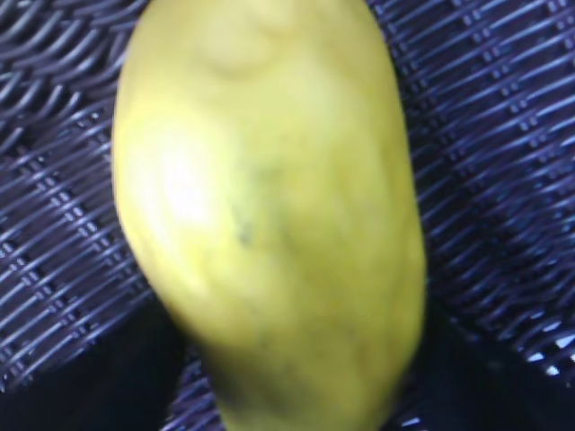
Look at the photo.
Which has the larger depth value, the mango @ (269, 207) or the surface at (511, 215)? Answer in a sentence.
Of the mango @ (269, 207) and the surface at (511, 215), the more remote from the camera is the surface at (511, 215).
